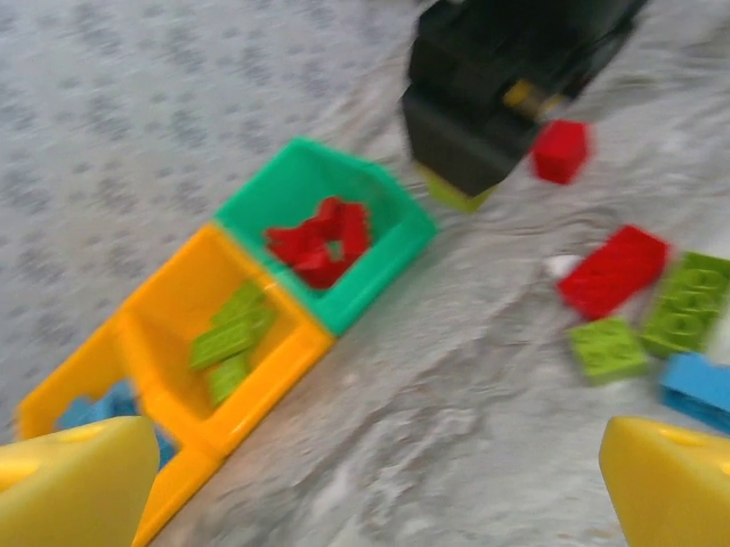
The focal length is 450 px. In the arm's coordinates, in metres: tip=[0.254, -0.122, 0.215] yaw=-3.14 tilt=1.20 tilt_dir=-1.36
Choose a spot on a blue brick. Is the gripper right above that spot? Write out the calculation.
Blue brick: at (696, 386)
Where the gripper would land: below the image
Gap right in the image ≈ 0.089 m
Gap up in the image ≈ 0.066 m
Image right, in the arm's axes = (cos(yaw), sin(yaw)) = (cos(-3.14), sin(-3.14)) = (-1.000, -0.002)
Image up, in the arm's axes = (-sin(yaw), cos(yaw)) = (0.002, -1.000)
Move = gap right · image right + gap up · image up = 0.089 · (-1.000, -0.002) + 0.066 · (0.002, -1.000) = (-0.089, -0.066) m
Target = tip + move = (0.254, -0.122) + (-0.089, -0.066) = (0.165, -0.188) m
Length of the move = √((-0.089)² + (-0.066)²) = 0.111 m
Lined up (within 0.02 m)? 0.111 ≥ 0.02, so no
